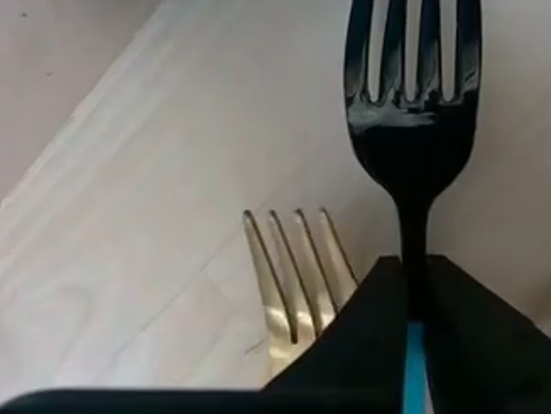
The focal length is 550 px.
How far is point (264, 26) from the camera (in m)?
0.113
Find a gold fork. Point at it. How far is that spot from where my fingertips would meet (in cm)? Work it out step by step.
Where the fingertips would meet: pixel (409, 278), depth ≈ 11.0 cm
Gold fork: pixel (306, 284), depth ≈ 11.7 cm
Forward = object depth - fingertip depth = 11.7 - 11.0 = 0.7 cm
Right of the fingertips ≈ -2.1 cm
Down from the fingertips ≈ 0.3 cm
Total distance = √(forward² + right² + down²) = √(0.7² + (-2.1)² + 0.3²) = 2.2 cm
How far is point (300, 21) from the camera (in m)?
0.111
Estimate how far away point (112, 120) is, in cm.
12.2
